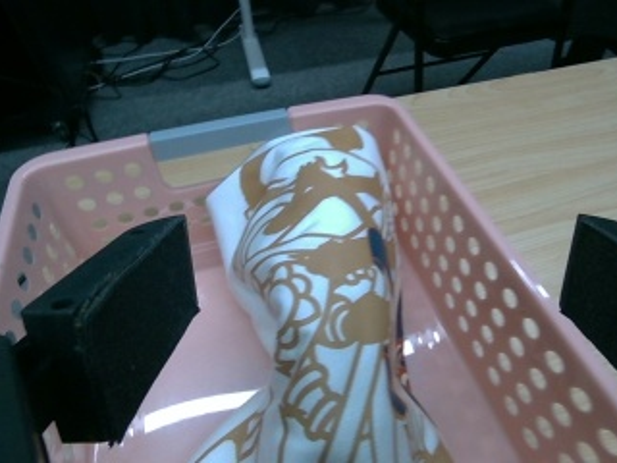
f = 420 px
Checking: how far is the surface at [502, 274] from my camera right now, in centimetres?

About 17.3 centimetres.

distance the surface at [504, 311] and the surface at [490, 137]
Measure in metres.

About 0.227 metres.

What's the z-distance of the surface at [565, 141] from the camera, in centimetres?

About 34.7 centimetres.

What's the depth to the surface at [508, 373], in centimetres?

About 18.3 centimetres.

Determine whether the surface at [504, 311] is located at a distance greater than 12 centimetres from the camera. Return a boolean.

True

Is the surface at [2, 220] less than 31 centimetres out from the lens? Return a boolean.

True

